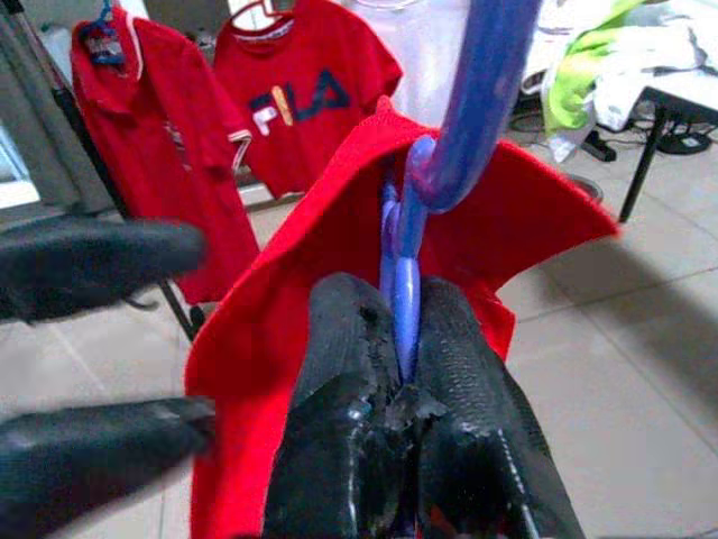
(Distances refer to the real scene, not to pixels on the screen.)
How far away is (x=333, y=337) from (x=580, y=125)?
2.248 feet

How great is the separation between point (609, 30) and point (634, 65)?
0.074 metres

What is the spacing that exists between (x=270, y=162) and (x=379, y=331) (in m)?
0.969

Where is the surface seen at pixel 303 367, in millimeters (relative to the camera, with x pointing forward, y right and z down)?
(69, -9, 15)

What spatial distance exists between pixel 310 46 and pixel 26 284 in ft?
2.753

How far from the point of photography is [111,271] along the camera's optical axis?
5.09 inches

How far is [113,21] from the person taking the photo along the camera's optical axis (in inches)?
29.71

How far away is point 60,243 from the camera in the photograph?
0.121 meters

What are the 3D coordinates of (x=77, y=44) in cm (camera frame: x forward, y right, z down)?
(82.7, -53.0, -41.9)

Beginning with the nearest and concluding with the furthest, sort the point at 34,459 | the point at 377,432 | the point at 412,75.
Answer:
the point at 377,432
the point at 34,459
the point at 412,75

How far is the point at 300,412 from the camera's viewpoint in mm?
61

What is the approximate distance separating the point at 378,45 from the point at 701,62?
483 millimetres

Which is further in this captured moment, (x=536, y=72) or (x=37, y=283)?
(x=536, y=72)

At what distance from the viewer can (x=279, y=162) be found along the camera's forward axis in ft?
3.229

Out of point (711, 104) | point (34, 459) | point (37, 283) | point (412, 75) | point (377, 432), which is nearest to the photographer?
point (377, 432)

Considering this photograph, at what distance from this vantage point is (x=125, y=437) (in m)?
0.100

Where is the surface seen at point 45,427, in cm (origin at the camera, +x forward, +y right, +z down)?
(9.4, -6.7, 3.4)

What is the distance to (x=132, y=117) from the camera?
2.855 ft

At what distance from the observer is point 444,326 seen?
7.2cm

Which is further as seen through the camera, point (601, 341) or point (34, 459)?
point (601, 341)

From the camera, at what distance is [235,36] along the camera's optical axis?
88.4 cm

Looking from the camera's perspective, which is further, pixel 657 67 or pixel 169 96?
pixel 169 96

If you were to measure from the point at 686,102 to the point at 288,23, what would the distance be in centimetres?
66.4
